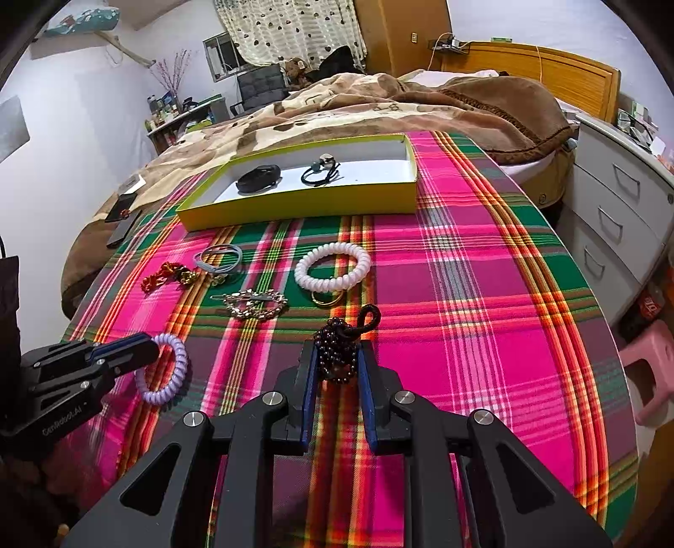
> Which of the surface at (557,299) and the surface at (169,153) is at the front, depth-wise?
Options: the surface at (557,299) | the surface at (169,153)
the surface at (557,299)
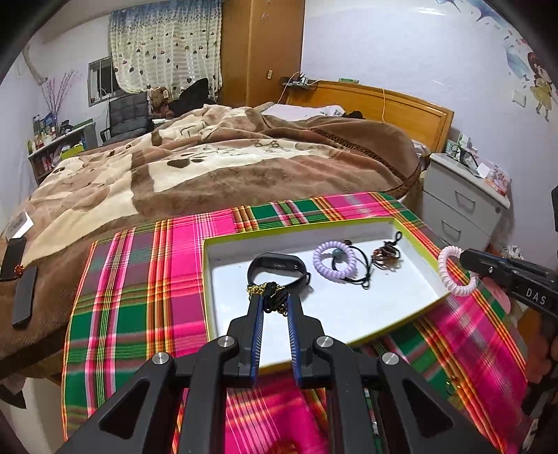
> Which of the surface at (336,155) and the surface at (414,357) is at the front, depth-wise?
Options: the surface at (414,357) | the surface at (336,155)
the surface at (414,357)
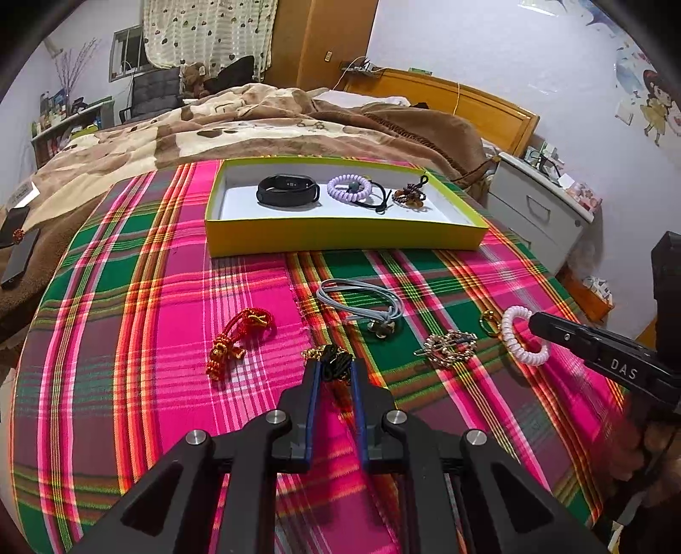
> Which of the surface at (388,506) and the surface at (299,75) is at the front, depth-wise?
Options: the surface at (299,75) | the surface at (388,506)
the surface at (388,506)
